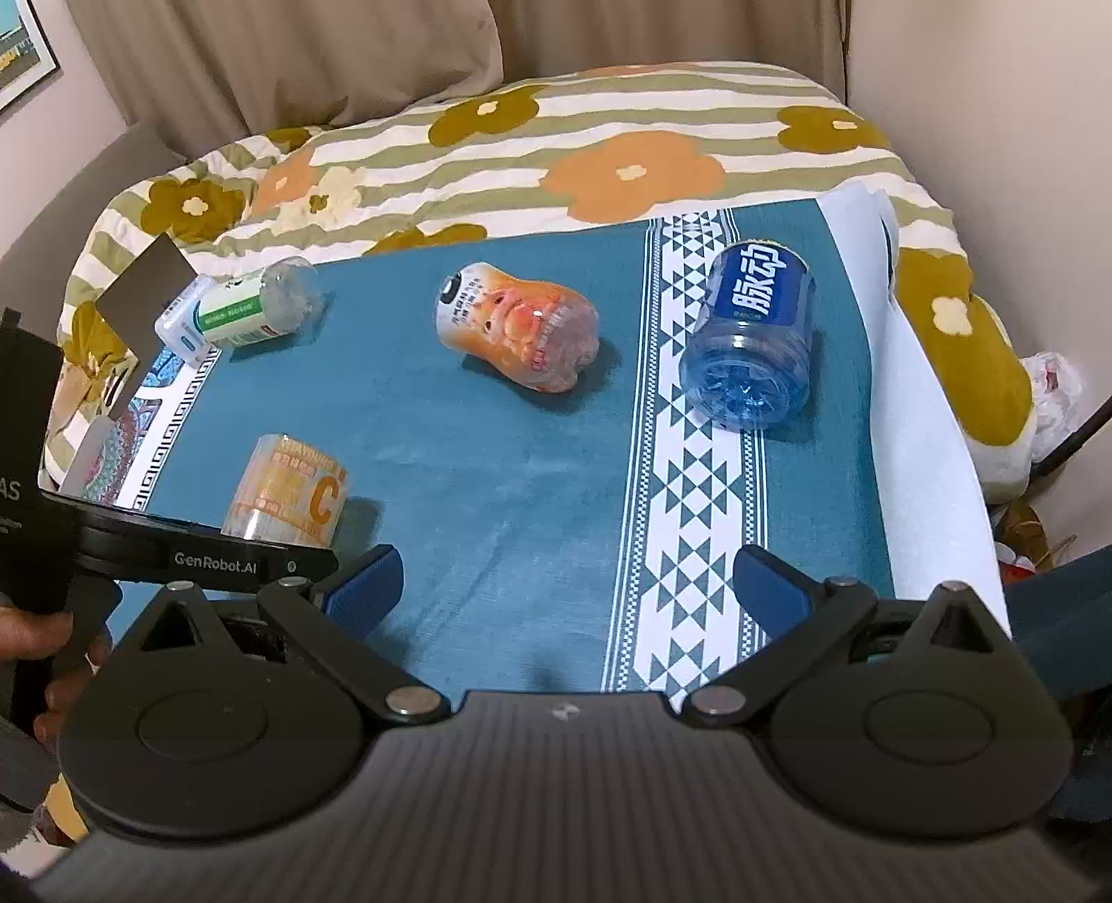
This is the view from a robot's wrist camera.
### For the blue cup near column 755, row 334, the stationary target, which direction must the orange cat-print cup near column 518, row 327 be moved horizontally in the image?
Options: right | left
right

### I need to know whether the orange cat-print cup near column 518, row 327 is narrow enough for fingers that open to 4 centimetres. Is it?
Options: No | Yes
No

